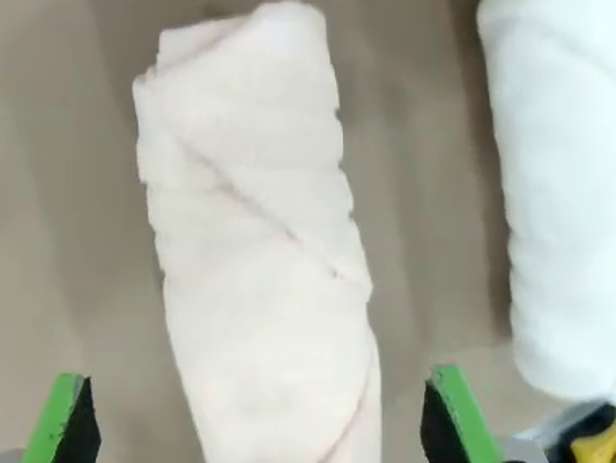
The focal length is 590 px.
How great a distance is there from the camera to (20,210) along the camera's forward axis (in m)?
0.221

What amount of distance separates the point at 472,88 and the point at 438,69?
0.073 ft

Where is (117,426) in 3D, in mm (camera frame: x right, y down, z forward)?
(-88, 93, 259)

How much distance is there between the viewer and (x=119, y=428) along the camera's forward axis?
0.852 ft

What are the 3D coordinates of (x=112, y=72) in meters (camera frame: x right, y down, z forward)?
(-0.077, -0.064, 0.220)

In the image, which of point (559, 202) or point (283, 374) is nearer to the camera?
point (283, 374)

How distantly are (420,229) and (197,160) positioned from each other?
143 millimetres

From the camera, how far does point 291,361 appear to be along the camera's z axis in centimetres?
20.5

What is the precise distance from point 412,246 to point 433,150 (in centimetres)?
4.8

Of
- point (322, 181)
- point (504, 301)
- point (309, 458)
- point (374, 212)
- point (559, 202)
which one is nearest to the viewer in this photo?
point (322, 181)

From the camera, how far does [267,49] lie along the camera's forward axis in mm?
175

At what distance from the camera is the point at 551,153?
23.6 centimetres

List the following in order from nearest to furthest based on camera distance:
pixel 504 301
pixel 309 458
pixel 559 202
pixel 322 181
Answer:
1. pixel 322 181
2. pixel 309 458
3. pixel 559 202
4. pixel 504 301

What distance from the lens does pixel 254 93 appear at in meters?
0.176

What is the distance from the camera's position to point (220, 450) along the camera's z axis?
218mm

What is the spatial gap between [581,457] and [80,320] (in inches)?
21.83

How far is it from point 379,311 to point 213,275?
0.120 meters

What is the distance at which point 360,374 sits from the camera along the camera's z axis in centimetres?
21.9

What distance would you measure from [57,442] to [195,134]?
0.101 m

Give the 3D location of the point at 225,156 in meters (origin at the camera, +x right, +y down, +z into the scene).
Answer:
(-0.025, -0.023, 0.177)

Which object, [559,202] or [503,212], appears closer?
[559,202]

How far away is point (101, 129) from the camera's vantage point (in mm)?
225

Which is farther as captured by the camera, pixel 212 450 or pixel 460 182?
pixel 460 182
